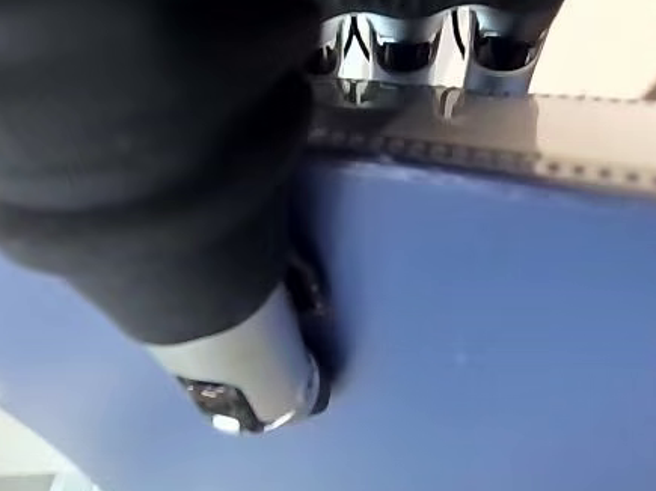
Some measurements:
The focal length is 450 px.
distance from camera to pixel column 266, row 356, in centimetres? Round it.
That's 7 cm.
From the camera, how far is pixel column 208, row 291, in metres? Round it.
I'd estimate 0.06 m.
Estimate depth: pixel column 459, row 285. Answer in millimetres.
The depth is 71 mm.
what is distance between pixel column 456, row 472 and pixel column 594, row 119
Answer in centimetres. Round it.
8 cm
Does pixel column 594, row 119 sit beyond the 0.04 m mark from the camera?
Yes
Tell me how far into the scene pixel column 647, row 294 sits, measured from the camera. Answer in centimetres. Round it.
It's 6 cm away.
